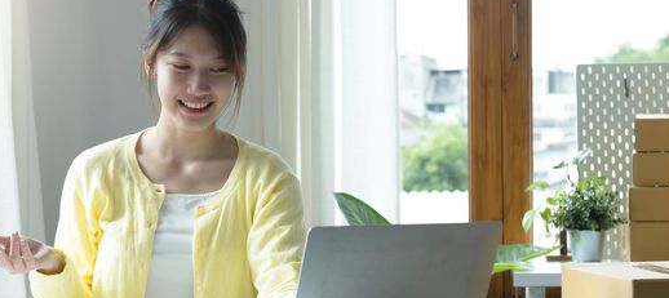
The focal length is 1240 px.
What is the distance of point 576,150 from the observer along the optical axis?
10.9ft

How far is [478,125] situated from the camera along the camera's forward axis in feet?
11.3

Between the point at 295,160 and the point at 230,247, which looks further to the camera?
the point at 295,160

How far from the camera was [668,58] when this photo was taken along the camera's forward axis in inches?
136

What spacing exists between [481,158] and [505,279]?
1.16 feet

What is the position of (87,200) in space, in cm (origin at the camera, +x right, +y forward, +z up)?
(-47, 236, -10)

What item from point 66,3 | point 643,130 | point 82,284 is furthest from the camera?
point 66,3

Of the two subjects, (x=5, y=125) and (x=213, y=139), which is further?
(x=5, y=125)

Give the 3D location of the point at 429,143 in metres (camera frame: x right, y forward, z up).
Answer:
(0.27, 3.52, 0.01)

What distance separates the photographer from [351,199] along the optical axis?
310cm

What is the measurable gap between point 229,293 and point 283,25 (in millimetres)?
1201

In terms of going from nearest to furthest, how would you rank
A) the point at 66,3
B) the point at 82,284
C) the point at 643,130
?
1. the point at 82,284
2. the point at 643,130
3. the point at 66,3

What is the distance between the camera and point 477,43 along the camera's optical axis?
3.45 m

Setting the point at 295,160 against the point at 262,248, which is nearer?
the point at 262,248

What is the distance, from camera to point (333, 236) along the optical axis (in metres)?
1.58

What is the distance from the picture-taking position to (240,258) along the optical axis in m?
2.33

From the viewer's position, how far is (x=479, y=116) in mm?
3452

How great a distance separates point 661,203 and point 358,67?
0.88 metres

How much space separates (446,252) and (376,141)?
5.53 feet

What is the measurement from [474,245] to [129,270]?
0.84 m

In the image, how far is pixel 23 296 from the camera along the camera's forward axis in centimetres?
335

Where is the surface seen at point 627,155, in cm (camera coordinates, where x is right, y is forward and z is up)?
(77, 325, -2)

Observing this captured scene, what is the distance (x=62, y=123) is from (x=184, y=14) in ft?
4.25
